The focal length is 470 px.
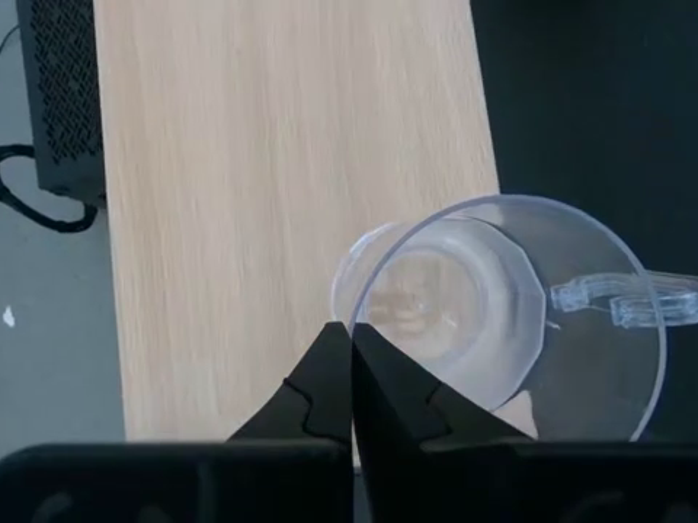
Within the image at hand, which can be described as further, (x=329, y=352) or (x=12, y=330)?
(x=12, y=330)

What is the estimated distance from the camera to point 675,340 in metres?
0.36

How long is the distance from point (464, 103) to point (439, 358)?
0.415ft

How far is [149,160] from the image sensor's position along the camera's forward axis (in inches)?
9.57

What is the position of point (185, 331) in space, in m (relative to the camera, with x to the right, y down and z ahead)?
(-0.084, 0.036, 0.235)

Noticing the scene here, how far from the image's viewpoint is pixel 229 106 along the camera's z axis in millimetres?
243

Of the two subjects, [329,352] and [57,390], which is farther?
[57,390]

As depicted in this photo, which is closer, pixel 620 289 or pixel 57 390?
pixel 620 289

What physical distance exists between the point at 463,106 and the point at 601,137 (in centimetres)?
19.7

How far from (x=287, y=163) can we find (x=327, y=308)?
0.251 feet

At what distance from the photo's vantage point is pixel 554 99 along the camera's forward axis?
38.0 centimetres

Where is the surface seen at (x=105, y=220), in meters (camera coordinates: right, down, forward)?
(-0.692, -0.118, 1.275)

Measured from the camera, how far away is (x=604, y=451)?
3.7cm

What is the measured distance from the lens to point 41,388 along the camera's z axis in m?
1.24

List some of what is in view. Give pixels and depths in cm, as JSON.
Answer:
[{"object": "small handle", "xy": [644, 299], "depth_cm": 14.4}]

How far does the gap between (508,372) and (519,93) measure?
287 millimetres

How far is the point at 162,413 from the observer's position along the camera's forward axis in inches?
9.10

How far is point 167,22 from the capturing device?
250mm
